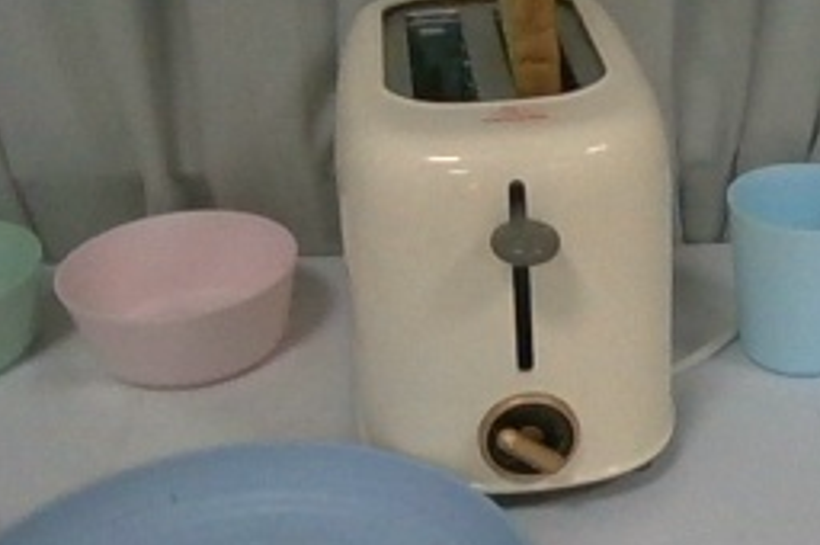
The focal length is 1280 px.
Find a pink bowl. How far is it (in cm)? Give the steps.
Pixel: (171, 331)
Endpoints: (62, 299), (289, 299)
Size in pixels = 289 - 62 = 227 px
Physical size: about 11.1 cm
Distance from the camera = focal length * physical size / size in pixels = 1280 * 11.1 / 227 = 62.6 cm
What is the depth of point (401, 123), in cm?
47.6
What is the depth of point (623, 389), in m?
0.51
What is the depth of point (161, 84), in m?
0.66
